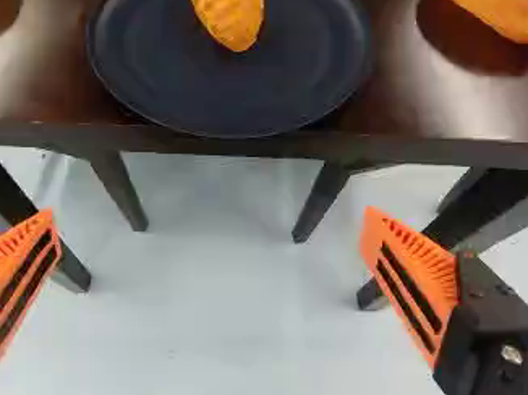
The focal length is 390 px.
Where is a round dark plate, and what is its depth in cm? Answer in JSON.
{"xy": [153, 54], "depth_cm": 34.8}
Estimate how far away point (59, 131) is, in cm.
31.9
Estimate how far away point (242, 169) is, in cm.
109.7
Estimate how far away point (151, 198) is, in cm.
104.8
